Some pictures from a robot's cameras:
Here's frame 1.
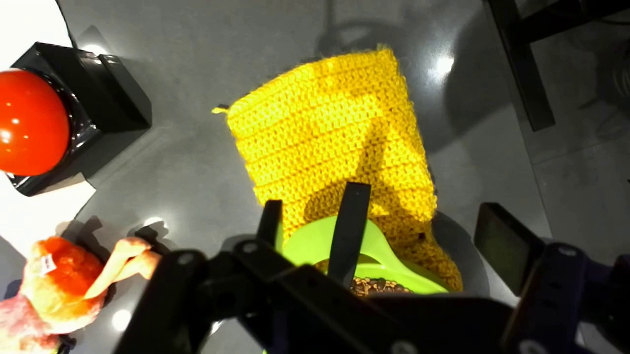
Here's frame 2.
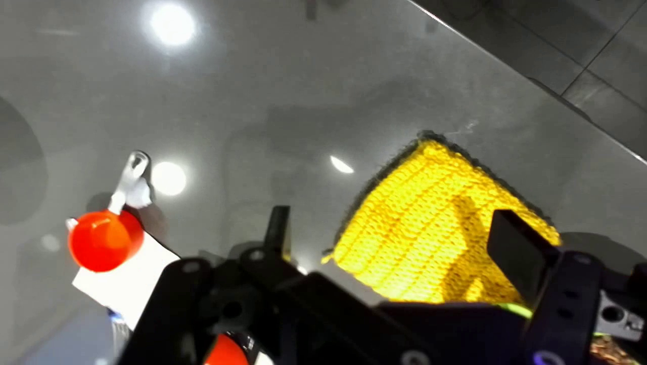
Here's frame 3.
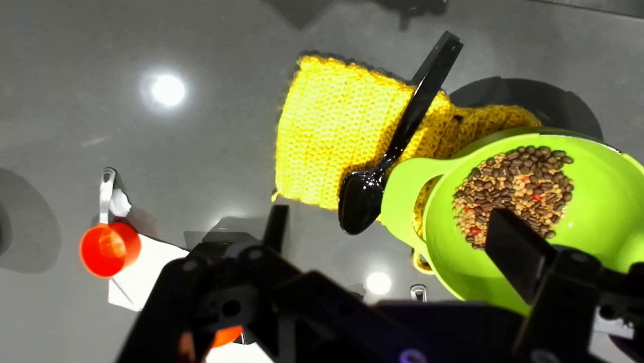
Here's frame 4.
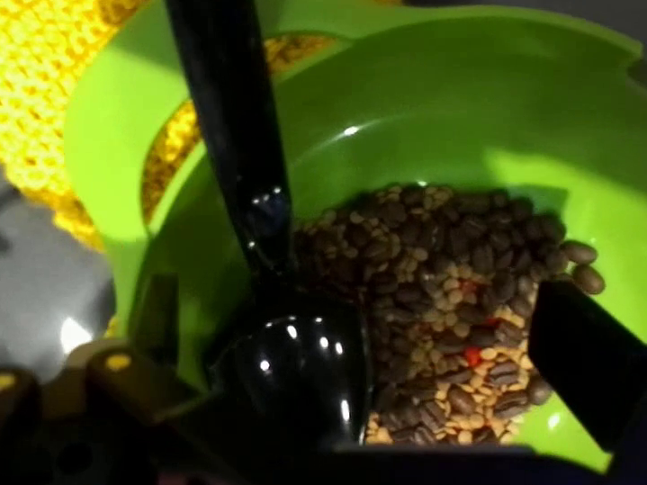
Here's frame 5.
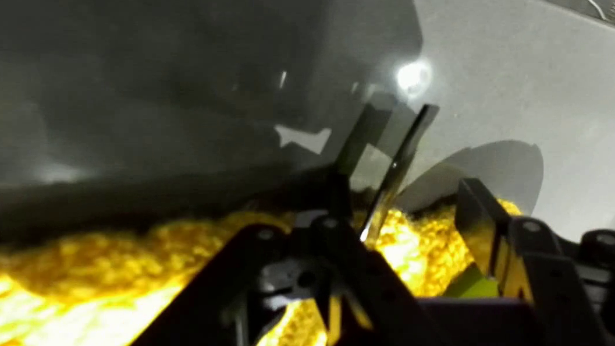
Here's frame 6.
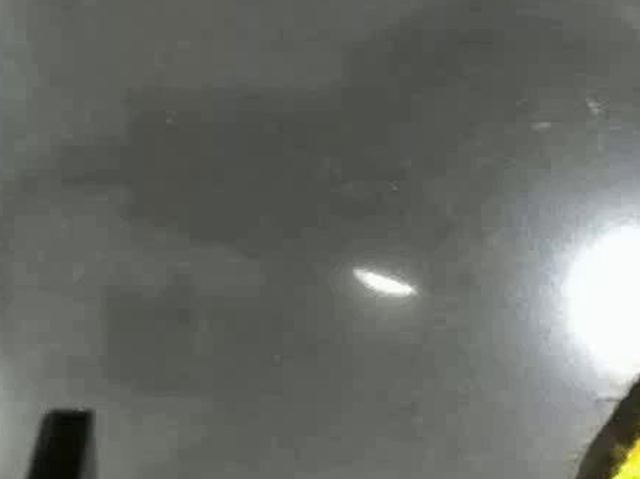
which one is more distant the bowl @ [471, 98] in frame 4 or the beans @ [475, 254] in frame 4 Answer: beans
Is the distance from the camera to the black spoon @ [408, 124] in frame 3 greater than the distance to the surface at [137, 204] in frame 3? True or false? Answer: false
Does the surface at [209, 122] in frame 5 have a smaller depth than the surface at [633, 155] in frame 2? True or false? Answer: true
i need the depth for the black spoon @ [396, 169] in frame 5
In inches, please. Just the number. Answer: 7.0
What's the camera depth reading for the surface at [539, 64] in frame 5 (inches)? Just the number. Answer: 7.8
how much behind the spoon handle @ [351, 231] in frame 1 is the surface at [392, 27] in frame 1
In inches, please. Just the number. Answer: 3.4
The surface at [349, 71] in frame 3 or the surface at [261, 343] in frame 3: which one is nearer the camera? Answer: surface at [261, 343] in frame 3
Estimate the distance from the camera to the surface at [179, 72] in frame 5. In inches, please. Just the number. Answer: 4.3
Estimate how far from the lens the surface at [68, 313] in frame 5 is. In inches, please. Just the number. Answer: 4.1
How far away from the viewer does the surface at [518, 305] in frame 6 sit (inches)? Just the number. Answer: 15.4
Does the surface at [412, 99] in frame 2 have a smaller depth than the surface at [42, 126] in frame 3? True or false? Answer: true
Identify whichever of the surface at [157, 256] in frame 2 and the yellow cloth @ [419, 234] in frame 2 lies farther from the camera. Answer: surface at [157, 256] in frame 2
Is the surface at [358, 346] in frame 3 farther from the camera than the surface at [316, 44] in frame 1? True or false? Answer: false
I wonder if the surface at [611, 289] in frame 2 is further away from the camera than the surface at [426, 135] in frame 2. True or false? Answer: false
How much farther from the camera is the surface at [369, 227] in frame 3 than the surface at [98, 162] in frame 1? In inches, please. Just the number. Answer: 3.6
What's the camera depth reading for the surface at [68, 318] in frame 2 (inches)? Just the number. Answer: 21.6
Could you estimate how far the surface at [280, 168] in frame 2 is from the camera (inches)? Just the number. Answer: 15.8
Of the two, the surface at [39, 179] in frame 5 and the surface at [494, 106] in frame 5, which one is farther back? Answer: surface at [494, 106] in frame 5
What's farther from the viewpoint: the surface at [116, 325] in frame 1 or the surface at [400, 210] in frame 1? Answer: surface at [116, 325] in frame 1
